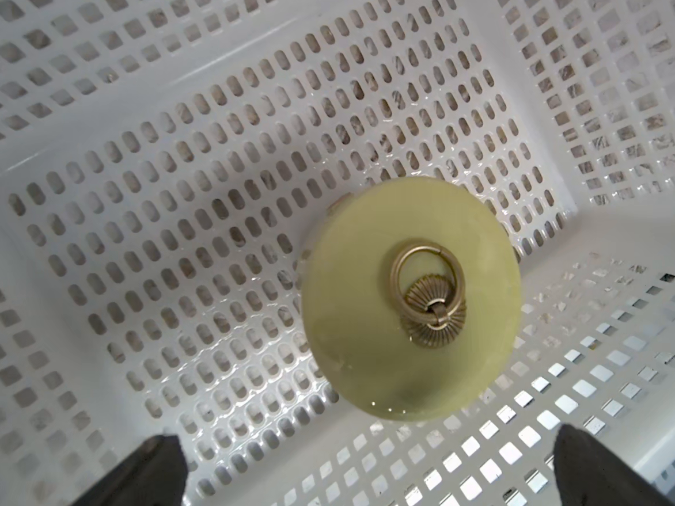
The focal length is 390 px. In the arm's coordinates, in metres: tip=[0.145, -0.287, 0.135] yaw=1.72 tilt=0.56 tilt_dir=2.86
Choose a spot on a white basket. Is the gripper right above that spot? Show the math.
White basket: at (128, 64)
Spot straight below the gripper: (346, 403)
Offset right in the image ≈ -0.083 m
Offset up in the image ≈ 0.122 m
Image right, in the arm's axes = (cos(yaw), sin(yaw)) = (cos(1.72), sin(1.72)) = (-0.149, 0.989)
Image up, in the arm's axes = (-sin(yaw), cos(yaw)) = (-0.989, -0.149)
Move = offset right · image right + offset up · image up = -0.083 · (-0.149, 0.989) + 0.122 · (-0.989, -0.149) = (-0.108, -0.100) m
New position = tip + move = (0.145, -0.287) + (-0.108, -0.100) = (0.037, -0.387) m
Length of the move = √((-0.108)² + (-0.100)²) = 0.147 m
Lined up (within 0.02 m)? 0.147 ≥ 0.02, so no
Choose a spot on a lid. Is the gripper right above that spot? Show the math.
Lid: at (408, 354)
Spot straight below the gripper: (346, 403)
Offset right in the image ≈ 0.018 m
Offset up in the image ≈ 0.015 m
Image right, in the arm's axes = (cos(yaw), sin(yaw)) = (cos(1.72), sin(1.72)) = (-0.149, 0.989)
Image up, in the arm's axes = (-sin(yaw), cos(yaw)) = (-0.989, -0.149)
Move = offset right · image right + offset up · image up = 0.018 · (-0.149, 0.989) + 0.015 · (-0.989, -0.149) = (-0.018, 0.016) m
New position = tip + move = (0.145, -0.287) + (-0.018, 0.016) = (0.127, -0.271) m
Length of the move = √((-0.018)² + 0.016²) = 0.024 m
Lined up (within 0.02 m)? 0.024 ≥ 0.02, so no
